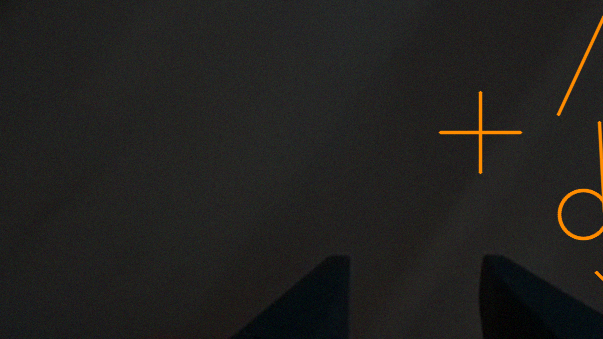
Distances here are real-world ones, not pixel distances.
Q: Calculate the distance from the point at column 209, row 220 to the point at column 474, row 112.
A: I'd say 95 millimetres.
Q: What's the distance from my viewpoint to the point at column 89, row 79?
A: 173 millimetres from the camera.
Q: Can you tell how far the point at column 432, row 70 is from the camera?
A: Estimated at 193 millimetres.
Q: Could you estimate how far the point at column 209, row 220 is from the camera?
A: About 175 millimetres from the camera.
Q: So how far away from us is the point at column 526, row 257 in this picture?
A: It's 192 millimetres away.
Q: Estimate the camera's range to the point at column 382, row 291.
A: Roughly 181 millimetres.
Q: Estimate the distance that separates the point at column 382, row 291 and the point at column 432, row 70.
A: About 75 millimetres.
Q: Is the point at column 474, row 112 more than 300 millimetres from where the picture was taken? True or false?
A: False
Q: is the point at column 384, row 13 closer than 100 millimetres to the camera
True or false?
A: False
